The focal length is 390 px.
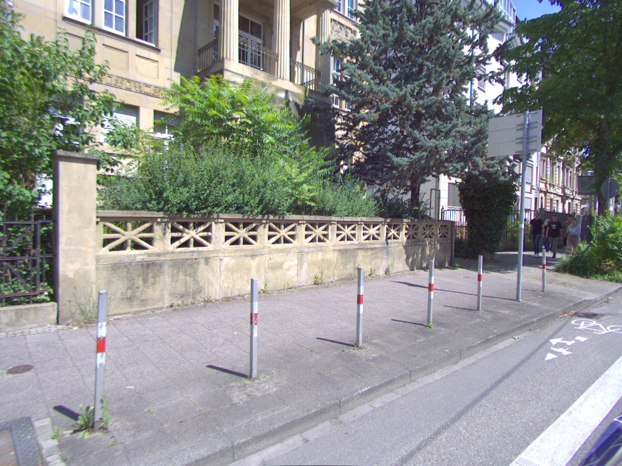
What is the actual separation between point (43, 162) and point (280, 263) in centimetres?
390

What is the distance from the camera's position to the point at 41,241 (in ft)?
15.6

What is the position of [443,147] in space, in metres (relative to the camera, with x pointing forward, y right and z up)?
(9.32, 3.22, 2.00)

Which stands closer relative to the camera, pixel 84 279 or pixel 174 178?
pixel 84 279

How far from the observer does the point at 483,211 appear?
1384cm

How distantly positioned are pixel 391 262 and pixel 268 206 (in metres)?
4.10

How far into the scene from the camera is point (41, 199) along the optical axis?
5564 millimetres

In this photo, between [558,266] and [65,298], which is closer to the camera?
[65,298]

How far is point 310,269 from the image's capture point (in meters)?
7.80

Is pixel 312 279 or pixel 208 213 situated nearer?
pixel 208 213

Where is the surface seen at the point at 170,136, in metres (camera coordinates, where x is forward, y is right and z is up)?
(9.66, -3.50, 2.32)

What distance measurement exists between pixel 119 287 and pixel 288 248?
10.0ft

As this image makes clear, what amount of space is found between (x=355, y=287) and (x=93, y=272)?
4.63 m

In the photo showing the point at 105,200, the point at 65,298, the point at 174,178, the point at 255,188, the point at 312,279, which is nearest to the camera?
the point at 65,298

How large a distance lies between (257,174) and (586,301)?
703 centimetres

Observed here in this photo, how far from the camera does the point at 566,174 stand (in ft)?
148

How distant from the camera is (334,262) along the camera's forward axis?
327 inches

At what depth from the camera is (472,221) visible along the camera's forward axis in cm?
1434

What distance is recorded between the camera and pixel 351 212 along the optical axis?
9353 mm

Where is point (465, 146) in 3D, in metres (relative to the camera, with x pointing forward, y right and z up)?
(10.02, 4.05, 2.19)

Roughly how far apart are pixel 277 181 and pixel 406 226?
4607mm

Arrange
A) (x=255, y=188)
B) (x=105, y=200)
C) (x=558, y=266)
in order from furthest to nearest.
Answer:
(x=558, y=266)
(x=255, y=188)
(x=105, y=200)

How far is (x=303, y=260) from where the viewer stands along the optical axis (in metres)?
7.65
